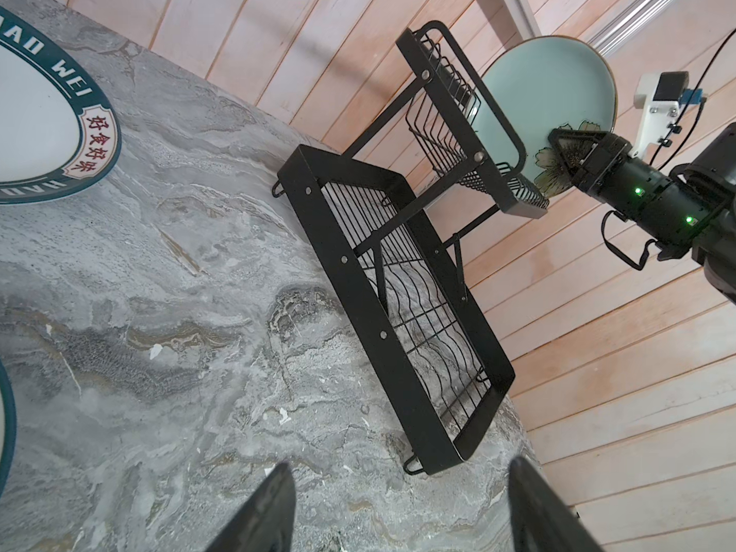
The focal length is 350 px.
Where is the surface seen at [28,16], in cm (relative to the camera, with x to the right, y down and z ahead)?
(-31.9, -23.1, 36.8)

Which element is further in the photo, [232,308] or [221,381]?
[232,308]

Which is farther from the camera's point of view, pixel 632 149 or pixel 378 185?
pixel 378 185

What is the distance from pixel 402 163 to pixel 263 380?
2.009 ft

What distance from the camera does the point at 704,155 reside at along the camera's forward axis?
0.344 m

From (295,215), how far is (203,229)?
0.139 meters

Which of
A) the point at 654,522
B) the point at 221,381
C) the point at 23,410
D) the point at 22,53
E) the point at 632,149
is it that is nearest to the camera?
the point at 23,410

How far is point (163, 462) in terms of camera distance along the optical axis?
0.833 feet

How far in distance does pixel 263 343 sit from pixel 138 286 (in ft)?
0.368

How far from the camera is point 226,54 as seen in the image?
51.4cm

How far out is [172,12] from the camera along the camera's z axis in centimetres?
45.8

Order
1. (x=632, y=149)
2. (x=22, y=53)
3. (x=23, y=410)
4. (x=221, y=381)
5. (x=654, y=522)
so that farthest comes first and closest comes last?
(x=654, y=522) > (x=632, y=149) > (x=22, y=53) > (x=221, y=381) > (x=23, y=410)

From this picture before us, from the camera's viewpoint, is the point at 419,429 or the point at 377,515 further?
the point at 419,429

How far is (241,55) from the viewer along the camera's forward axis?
20.53 inches

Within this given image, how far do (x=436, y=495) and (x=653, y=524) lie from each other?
490 mm

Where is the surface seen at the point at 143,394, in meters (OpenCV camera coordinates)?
(-0.160, 0.080, 0.267)

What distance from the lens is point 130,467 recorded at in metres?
0.241

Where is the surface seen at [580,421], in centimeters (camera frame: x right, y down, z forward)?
(43.0, 27.4, 65.6)

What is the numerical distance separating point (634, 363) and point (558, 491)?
289 mm

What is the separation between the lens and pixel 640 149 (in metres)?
0.392

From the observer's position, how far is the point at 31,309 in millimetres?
252

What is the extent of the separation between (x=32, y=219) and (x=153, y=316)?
0.101m

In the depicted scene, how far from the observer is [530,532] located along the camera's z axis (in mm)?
72
